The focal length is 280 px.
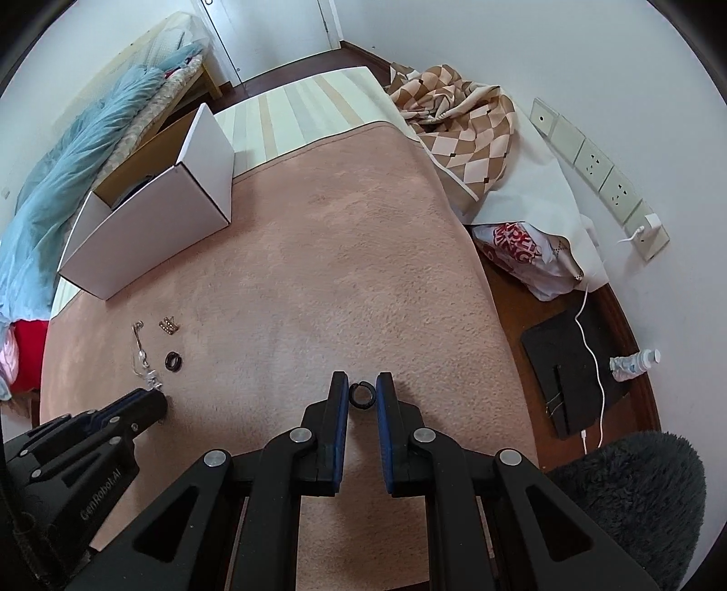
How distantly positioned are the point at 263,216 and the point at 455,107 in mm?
612

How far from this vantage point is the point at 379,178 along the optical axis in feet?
0.618

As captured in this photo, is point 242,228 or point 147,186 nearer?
point 147,186

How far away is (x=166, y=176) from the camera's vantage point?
0.134m

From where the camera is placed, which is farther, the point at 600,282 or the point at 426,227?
the point at 600,282

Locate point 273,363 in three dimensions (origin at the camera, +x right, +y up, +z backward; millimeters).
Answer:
(-48, -30, -147)

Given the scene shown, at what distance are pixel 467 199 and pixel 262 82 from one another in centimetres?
194.4

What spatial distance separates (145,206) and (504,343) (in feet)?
0.811

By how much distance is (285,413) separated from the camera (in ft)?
0.445

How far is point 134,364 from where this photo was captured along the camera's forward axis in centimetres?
16.6

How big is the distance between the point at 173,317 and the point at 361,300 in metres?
0.141

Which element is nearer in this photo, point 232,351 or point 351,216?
point 232,351

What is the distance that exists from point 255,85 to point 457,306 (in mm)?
2291

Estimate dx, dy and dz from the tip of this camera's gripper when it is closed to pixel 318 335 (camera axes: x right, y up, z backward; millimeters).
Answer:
(-24, 22, -20)

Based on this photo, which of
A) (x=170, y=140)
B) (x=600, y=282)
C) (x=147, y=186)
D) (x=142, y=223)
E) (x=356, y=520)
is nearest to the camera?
(x=356, y=520)

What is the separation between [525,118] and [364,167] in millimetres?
620

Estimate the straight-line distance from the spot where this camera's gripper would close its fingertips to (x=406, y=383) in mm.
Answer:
21

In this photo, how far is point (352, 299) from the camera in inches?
6.07

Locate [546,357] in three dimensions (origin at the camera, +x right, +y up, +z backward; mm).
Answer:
(401, -105, -503)

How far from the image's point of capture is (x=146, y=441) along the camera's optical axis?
13.9cm

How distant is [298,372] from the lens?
0.470 feet

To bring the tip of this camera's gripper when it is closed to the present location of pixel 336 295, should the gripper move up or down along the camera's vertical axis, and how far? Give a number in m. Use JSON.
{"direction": "up", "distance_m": 0.044}

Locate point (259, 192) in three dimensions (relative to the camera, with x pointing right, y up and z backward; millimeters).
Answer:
(-84, 95, -206)

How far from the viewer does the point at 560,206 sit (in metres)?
0.420

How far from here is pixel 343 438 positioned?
85mm

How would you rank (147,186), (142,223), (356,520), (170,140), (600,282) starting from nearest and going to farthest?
(356,520)
(147,186)
(142,223)
(170,140)
(600,282)

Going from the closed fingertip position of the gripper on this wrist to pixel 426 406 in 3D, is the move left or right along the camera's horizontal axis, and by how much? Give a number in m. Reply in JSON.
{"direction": "right", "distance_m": 0.030}
